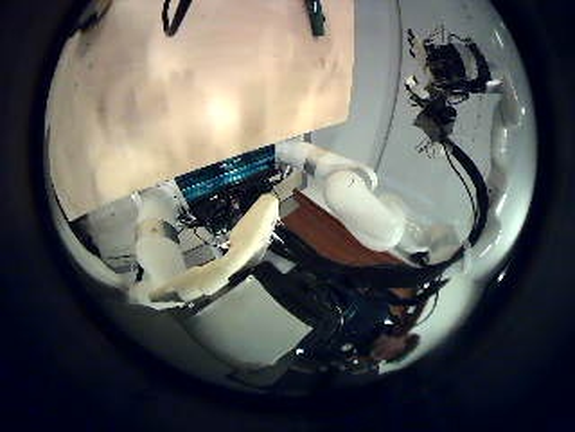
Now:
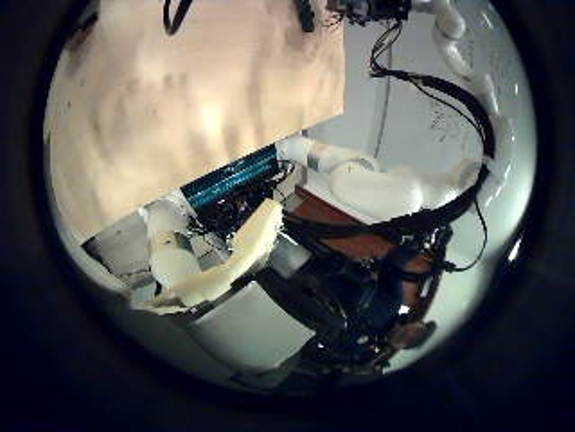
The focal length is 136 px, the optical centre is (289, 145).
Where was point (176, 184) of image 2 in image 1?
[173, 174]
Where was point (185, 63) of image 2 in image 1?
[192, 59]
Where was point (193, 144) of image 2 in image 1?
[192, 138]
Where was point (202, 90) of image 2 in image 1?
[206, 86]
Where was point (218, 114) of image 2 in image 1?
[219, 111]
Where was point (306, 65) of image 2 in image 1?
[313, 70]
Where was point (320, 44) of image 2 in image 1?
[330, 48]
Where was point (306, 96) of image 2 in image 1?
[310, 101]
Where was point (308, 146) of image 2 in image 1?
[306, 151]
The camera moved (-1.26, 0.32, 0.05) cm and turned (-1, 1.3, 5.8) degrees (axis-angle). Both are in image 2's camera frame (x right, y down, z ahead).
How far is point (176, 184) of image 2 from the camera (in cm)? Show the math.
In image 1: (173, 174)
Lens distortion: too large to triangulate
Depth by eye: about 23.8 cm
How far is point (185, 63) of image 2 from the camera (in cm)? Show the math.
In image 1: (192, 59)
Lens distortion: too large to triangulate
Depth by eye: about 18.8 cm
